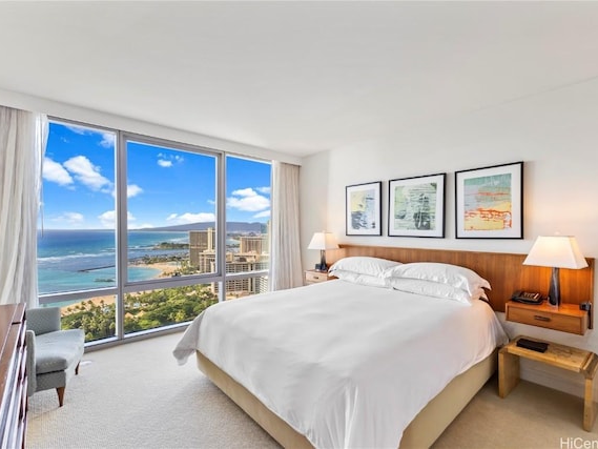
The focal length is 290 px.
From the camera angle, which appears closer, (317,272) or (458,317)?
(458,317)

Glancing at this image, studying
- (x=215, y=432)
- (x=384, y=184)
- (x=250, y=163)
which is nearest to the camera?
(x=215, y=432)

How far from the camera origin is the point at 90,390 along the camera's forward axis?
2.54 metres

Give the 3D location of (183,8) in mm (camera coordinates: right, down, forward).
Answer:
(-657, -1232, 1706)

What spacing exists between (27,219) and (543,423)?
4.68 meters

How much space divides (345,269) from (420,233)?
102 centimetres

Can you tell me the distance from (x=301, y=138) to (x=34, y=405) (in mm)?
3743

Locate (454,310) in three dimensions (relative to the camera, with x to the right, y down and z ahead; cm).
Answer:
(127, 70, 233)

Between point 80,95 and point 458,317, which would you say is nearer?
point 458,317

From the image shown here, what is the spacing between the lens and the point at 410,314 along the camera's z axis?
87.9 inches

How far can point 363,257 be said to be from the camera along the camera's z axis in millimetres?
3776

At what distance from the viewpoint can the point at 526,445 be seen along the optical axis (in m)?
1.84

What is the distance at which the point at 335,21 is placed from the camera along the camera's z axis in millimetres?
1761

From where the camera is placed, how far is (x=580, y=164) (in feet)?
7.90

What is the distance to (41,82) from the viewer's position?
263 centimetres

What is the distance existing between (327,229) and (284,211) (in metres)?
0.78

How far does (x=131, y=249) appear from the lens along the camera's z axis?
3.68 m

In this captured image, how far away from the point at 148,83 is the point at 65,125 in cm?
144

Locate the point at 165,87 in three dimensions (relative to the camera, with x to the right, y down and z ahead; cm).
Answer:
(-118, -121, 266)

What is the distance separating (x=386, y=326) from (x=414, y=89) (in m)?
2.06

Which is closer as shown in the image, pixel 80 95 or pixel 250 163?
pixel 80 95

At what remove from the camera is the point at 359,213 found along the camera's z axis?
164 inches

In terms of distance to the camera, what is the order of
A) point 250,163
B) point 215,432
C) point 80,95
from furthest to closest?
point 250,163 → point 80,95 → point 215,432
